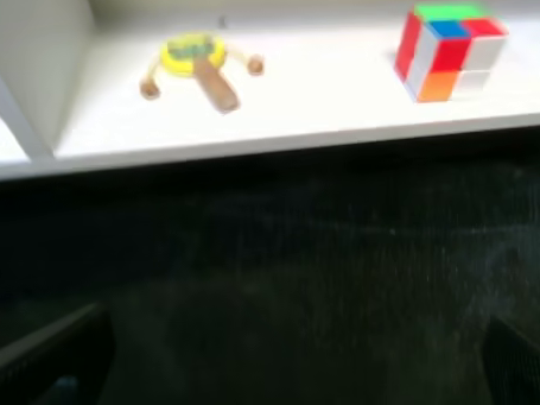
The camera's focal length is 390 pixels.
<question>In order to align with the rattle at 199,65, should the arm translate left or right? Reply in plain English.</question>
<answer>Relative to my fingers, the rattle at 199,65 is on my left.</answer>
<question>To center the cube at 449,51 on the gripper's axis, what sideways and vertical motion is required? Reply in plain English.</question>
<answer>The sideways and vertical offset from the gripper's axis to the cube at 449,51 is 9.6 centimeters to the right and 3.6 centimeters up.</answer>
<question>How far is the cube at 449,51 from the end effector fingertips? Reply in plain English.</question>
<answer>Measured from the fingertips, the cube at 449,51 is 22.5 centimeters away.</answer>
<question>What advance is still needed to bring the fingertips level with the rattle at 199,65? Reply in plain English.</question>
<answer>The along-axis distance from the fingertips to the rattle at 199,65 works out to 23.0 centimeters.</answer>
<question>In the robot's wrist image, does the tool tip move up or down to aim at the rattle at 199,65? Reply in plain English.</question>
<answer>As shown by the wrist cam, the gripper reaches the rattle at 199,65 in aim by moving up.</answer>
